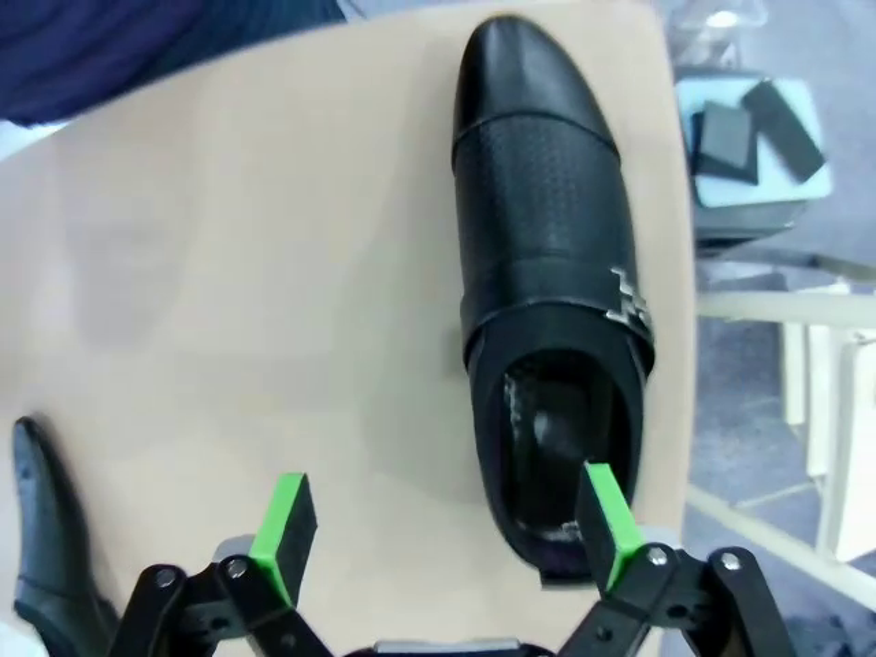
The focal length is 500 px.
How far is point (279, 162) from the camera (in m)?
0.27
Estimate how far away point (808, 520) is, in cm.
110.6
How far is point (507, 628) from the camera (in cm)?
30.5
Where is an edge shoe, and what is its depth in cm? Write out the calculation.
Position in the image: (548, 232)
Edge pixels: (461, 304), (640, 292)
Apparent size = sqrt((640 - 461)^2 + (304 - 292)^2) = 179 px
Real size: about 7.4 cm
Distance = focal length * real size / apparent size = 500 * 7.4 / 179 = 20.7 cm
